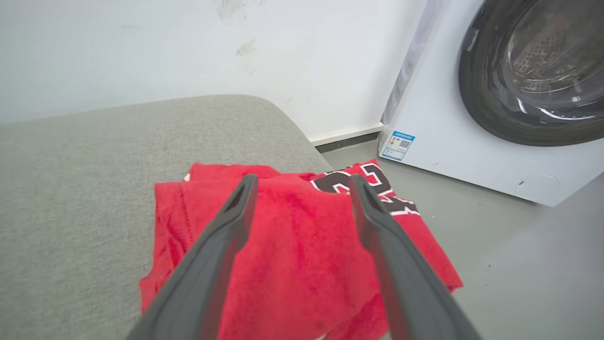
Note to self: check how much farther the white washing machine near [448, 141] is from the camera than the pale wall near [188, 47]. Report lengths in centimetres. Roughly is fine. Format: JSON
Answer:
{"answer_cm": 22}
What's the straight distance from the pale wall near [188, 47] over to the white washing machine near [448, 141]? Report lengths in centimetres. Roughly is fine. Format: JSON
Answer:
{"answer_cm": 70}
Which is closer: the surface at [141, 176], the surface at [412, 298]? Format: JSON
Answer:
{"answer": "surface at [412, 298]"}
How far would I have to move to get from the surface at [121, 286] to the surface at [521, 124] in a straight line? Report lengths in centimetres. Roughly is fine. Format: JSON
Answer:
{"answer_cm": 79}
Where along the depth axis is the surface at [510, 16], counting from the camera? Report lengths in centimetres. Roughly is fine. Format: JSON
Answer:
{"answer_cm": 44}
How far is the surface at [510, 16] located from the surface at [509, 62]? Report lengths in centimetres. Roughly is fine. Format: JSON
Answer:
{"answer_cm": 10}
What's the range from the camera to the surface at [121, 286]? Report lengths in centimetres. Roughly is fine. Format: JSON
Answer:
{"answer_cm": 15}
Need to know if the surface at [521, 124] is further from the camera than the surface at [199, 286]. Format: JSON
Answer:
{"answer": true}
